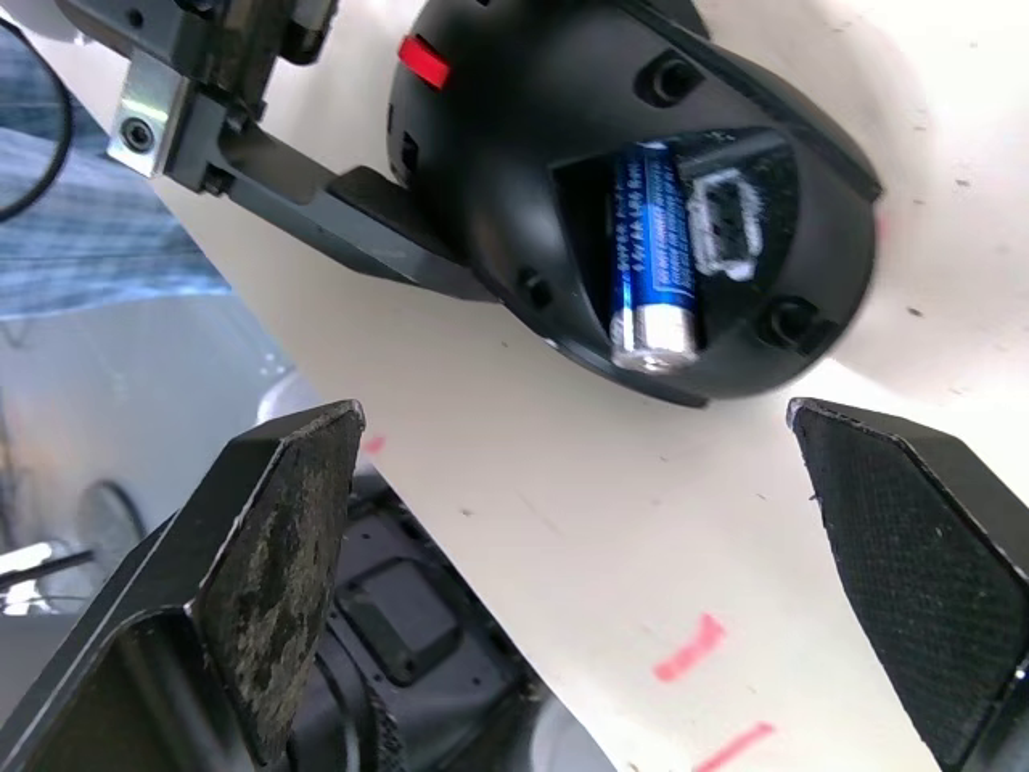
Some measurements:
**From this vantage point, how far off is the battery (cm)? A rough figure will do. Answer in JSON.**
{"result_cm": 11}

**What's your best estimate of how long the battery is (cm)? A rough figure will do. Answer in JSON.**
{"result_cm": 4}

